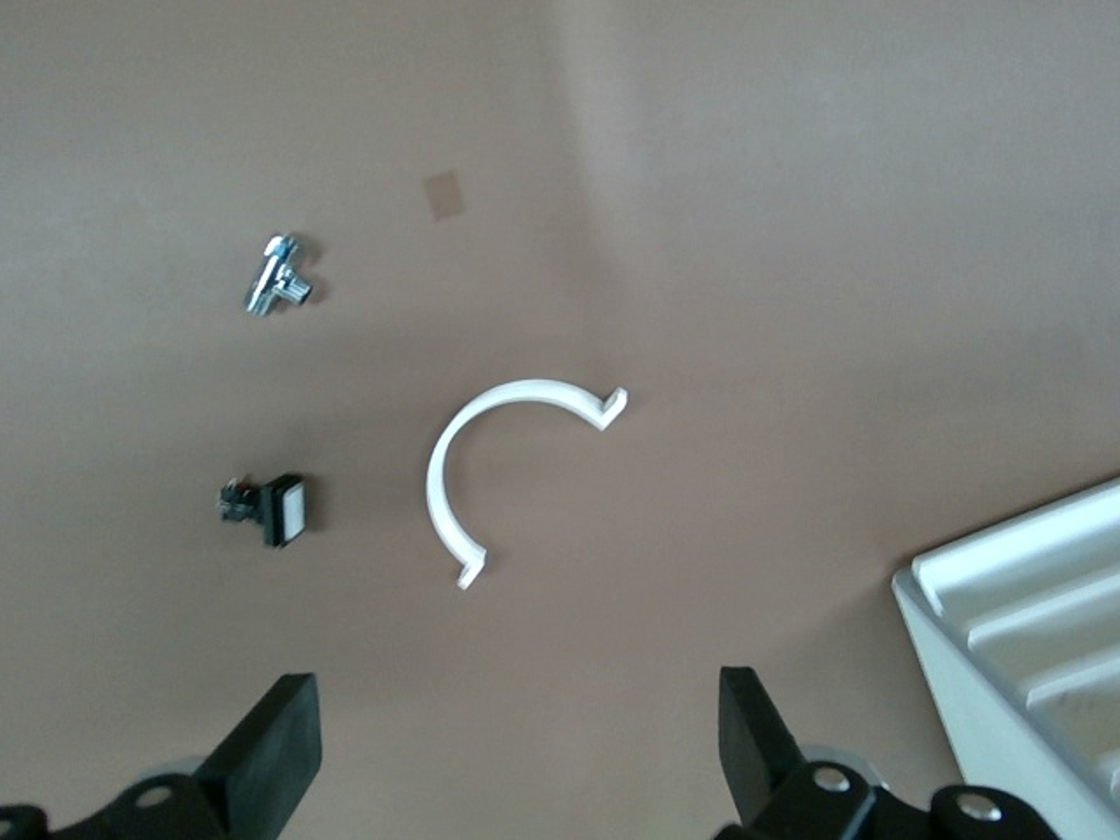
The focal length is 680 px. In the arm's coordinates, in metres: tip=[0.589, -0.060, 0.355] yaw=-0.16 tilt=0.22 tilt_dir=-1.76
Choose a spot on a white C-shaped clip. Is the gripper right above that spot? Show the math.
White C-shaped clip: at (562, 394)
Going straight down, the gripper lands at: (553, 364)
Gap right in the picture ~ 0.006 m
Gap up in the picture ~ -0.021 m
Picture right, in the arm's axes = (cos(yaw), sin(yaw)) = (cos(-0.16), sin(-0.16)) = (0.987, -0.159)
Picture up, in the arm's axes = (-sin(yaw), cos(yaw)) = (0.159, 0.987)
Move = gap right * picture right + gap up * picture up = 0.006 * (0.987, -0.159) + (-0.021) * (0.159, 0.987) = (0.003, -0.022) m
Target = tip + move = (0.589, -0.060) + (0.003, -0.022) = (0.592, -0.082) m
Length of the move = sqrt(0.003**2 + (-0.022)**2) = 0.022 m
Lined up (within 0.02 m)? 0.022 >= 0.02, so no
